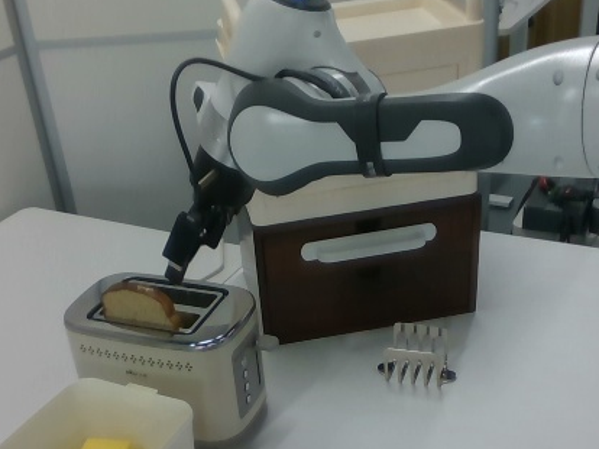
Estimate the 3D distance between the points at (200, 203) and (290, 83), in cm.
22.3
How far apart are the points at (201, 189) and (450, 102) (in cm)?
34.5
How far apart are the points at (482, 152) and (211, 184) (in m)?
0.34
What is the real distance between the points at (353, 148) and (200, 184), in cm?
26.3
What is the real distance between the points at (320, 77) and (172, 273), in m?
0.31
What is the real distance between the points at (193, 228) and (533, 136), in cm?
39.0
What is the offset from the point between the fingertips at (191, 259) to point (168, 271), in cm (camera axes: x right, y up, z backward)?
-2.1, -1.7, 5.1
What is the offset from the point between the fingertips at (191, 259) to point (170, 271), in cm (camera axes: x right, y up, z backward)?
-2.0, -1.7, 5.2
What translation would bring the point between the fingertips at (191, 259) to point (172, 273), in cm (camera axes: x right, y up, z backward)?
-1.6, -1.8, 5.3
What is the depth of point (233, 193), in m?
0.95
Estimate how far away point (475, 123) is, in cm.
68.0
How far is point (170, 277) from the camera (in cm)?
101.2
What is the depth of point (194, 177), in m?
0.96
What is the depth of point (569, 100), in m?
0.67
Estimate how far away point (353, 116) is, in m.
0.72
